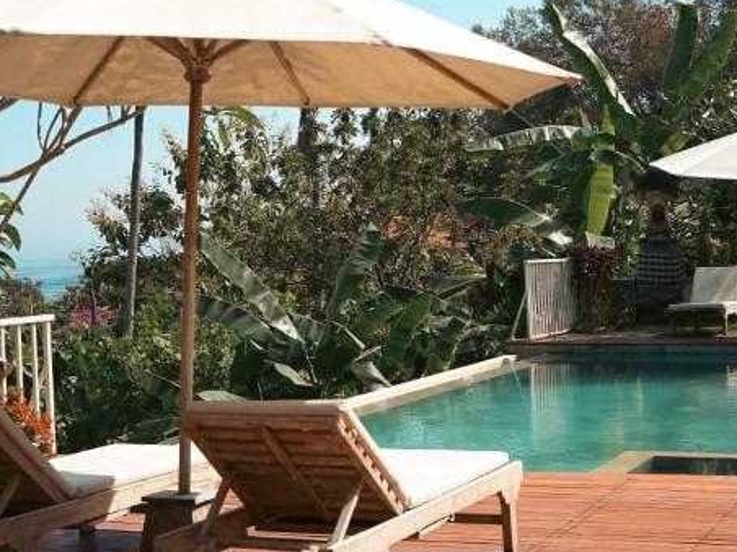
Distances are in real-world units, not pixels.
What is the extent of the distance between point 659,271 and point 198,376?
20.9 ft

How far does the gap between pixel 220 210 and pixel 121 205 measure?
2057mm

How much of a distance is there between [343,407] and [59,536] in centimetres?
241

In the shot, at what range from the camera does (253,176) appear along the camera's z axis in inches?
709

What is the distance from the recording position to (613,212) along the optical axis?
1778 cm

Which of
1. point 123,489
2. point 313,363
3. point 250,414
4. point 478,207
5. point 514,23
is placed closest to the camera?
point 250,414

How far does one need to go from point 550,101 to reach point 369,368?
24.9 m

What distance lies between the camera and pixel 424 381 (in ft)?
41.3

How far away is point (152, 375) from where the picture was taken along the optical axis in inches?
416

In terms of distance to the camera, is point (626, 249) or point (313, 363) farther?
point (626, 249)

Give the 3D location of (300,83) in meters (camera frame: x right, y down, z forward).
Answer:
(-0.29, -0.81, 5.99)

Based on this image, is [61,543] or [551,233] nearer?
[61,543]

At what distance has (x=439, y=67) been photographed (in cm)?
524

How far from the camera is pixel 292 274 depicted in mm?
16585

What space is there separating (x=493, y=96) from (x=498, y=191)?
22.2 meters

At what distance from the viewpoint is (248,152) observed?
18000 mm

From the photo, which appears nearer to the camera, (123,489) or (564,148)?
(123,489)

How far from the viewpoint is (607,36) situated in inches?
1492

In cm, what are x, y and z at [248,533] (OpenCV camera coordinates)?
(-42, 90, 501)

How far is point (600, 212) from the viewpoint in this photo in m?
16.5

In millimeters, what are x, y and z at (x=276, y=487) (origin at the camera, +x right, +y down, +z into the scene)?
(-317, 726, 4894)

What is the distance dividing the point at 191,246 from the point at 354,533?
1.18 m

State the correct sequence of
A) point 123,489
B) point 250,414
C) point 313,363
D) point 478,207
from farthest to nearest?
point 478,207 > point 313,363 > point 123,489 > point 250,414
